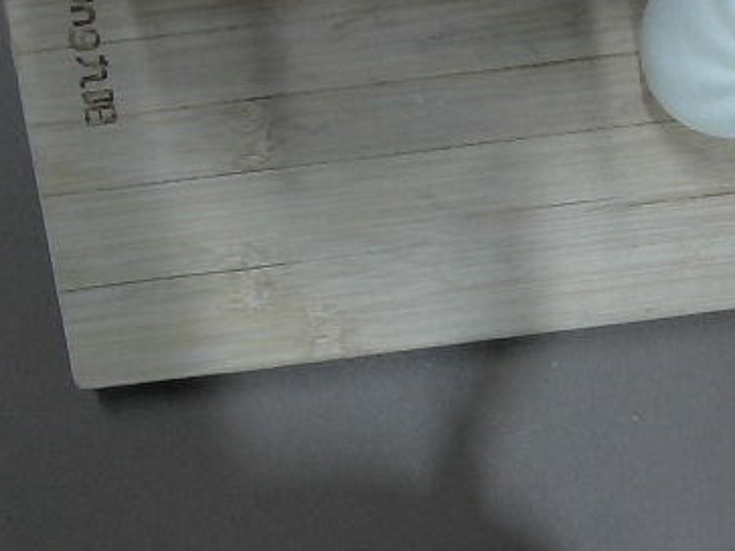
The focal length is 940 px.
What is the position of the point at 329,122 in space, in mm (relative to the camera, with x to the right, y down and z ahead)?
(-12, -49, 299)

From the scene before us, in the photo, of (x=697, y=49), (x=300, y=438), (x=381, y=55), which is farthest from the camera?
(x=300, y=438)

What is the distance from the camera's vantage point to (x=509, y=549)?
332 millimetres

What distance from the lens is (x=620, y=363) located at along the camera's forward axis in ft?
1.043

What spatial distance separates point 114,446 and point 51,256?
71mm

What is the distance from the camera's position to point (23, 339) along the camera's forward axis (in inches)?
12.93

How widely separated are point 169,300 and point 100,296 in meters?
0.022

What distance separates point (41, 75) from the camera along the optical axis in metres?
0.302

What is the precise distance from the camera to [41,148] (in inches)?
12.04

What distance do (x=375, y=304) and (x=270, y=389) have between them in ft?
0.166

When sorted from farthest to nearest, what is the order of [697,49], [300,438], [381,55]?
[300,438], [381,55], [697,49]

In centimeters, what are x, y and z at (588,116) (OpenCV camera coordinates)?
(7.0, -5.1, 29.4)

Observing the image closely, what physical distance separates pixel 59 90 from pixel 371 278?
115mm

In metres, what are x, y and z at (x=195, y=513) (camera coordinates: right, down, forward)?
(-0.060, 0.084, 0.336)

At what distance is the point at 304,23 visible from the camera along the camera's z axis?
294 mm

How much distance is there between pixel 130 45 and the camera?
0.299 m

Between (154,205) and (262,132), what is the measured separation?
0.042 metres

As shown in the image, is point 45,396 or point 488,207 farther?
point 45,396

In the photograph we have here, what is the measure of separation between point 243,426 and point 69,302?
0.071m

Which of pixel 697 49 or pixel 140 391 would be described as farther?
pixel 140 391

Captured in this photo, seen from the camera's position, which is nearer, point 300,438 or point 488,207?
point 488,207

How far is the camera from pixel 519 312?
306mm

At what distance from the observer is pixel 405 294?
0.307m
